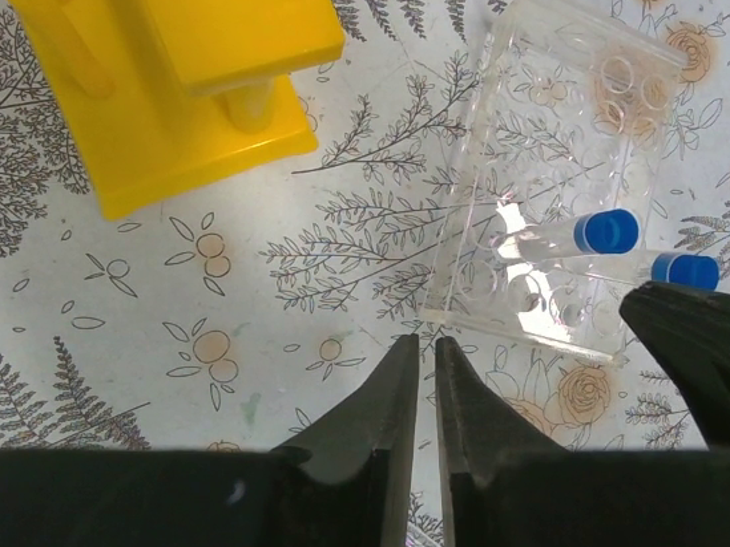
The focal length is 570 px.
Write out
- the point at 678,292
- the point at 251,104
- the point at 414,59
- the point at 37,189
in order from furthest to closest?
the point at 414,59 > the point at 37,189 > the point at 251,104 > the point at 678,292

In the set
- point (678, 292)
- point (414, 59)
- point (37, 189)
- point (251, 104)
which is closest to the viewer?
point (678, 292)

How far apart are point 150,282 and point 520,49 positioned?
17.7 centimetres

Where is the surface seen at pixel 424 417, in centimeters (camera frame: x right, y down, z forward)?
(2.5, 5.8, 22.9)

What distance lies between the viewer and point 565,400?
24.2cm

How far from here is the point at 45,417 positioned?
0.672ft

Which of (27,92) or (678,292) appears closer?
(678,292)

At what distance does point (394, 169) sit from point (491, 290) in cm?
6.4

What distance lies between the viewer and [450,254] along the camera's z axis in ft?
0.766

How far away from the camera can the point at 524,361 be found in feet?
0.784

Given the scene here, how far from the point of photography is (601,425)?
24.5cm

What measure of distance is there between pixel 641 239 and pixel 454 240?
0.093 metres

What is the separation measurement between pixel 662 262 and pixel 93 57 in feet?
0.598

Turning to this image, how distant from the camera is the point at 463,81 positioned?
0.238 meters

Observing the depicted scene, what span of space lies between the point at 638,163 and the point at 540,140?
0.171ft

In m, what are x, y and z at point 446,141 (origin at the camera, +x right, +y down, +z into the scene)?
(0.034, -0.055, 0.235)

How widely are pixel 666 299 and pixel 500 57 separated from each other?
0.142 meters

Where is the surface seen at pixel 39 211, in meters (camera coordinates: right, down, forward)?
(-0.109, -0.021, 0.207)

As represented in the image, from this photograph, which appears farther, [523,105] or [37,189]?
[523,105]

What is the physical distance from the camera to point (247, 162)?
0.214 metres

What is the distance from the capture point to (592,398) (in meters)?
0.245

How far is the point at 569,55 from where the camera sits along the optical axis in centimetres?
24.7

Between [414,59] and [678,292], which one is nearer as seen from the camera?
[678,292]
